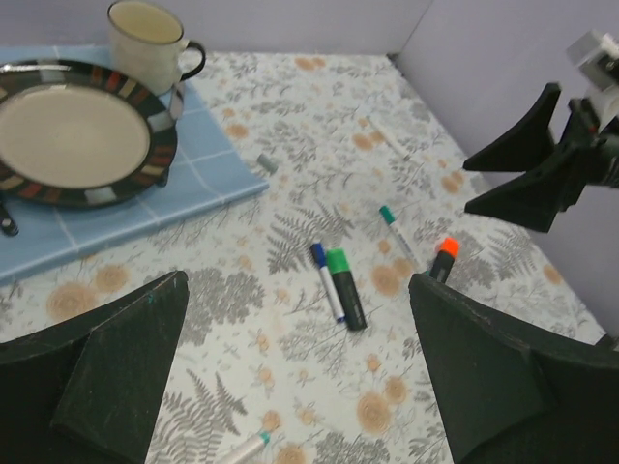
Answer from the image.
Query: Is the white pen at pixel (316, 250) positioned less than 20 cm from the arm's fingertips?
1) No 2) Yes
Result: 1
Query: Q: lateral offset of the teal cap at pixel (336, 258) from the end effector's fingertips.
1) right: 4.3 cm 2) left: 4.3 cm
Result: 1
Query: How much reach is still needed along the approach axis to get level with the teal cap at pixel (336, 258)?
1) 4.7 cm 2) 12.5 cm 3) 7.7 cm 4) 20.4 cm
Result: 4
